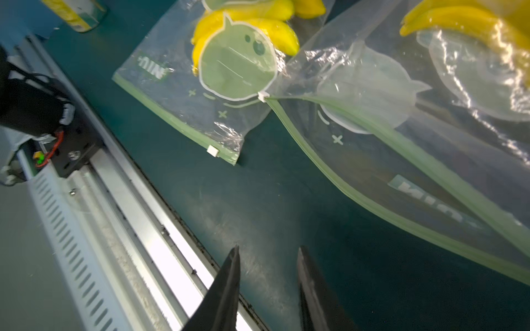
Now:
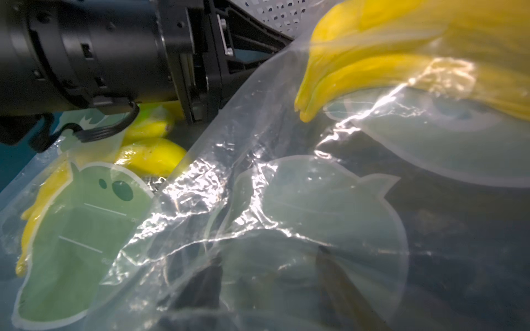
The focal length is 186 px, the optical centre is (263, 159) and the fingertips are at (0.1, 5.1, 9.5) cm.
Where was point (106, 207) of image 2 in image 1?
[243, 54]
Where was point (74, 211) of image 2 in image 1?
[222, 49]
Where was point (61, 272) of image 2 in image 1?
[225, 78]
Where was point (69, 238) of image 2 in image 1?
[223, 63]
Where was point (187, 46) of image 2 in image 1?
out of view
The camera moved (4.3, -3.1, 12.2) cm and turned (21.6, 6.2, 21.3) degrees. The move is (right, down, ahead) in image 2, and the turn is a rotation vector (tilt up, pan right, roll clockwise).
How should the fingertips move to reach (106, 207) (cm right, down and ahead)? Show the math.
Same point in image 1: (243, 54)
Lens distortion: small
Corrected for the turn = (243, 54) rotated by (-21.6, -6.2, -21.3) degrees = (205, 147)
Disparity in x = 205 − 106 = 99 px
Pixels from centre = 205 − 263 = -58 px
Depth = (focal length × move right − pixels from centre × move ahead) / disparity = (186 × 4.3 − (-58) × 12.2) / 99 = (799.8 − (-707.6)) / 99 = 1507.4 / 99 = 15.2 cm
Right of the camera ≈ -12.9 cm
Down from the camera ≈ 3.7 cm
From the fingertips = (right, down, depth) − fingertips = (-12.9, 3.7, 15.2) − (0.1, 5.1, 9.5) = (-13.0, -1.4, 5.7) cm
Would closing now pinch that exact spot? no
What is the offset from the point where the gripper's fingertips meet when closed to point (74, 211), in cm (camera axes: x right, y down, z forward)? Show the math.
Same point in image 1: (222, 49)
Lens distortion: small
Corrected for the turn = (222, 49) rotated by (-21.6, -6.2, -21.3) degrees = (184, 149)
Disparity in x = 184 − 74 = 110 px
Pixels from centre = 184 − 263 = -79 px
Depth = (focal length × move right − pixels from centre × move ahead) / disparity = (186 × 4.3 − (-79) × 12.2) / 110 = (799.8 − (-963.8)) / 110 = 1763.6 / 110 = 16.0 cm
Right of the camera ≈ -16.4 cm
Down from the camera ≈ 4.3 cm
From the fingertips = (right, down, depth) − fingertips = (-16.4, 4.3, 16.0) − (0.1, 5.1, 9.5) = (-16.5, -0.8, 6.5) cm
Would closing now pinch that exact spot? no
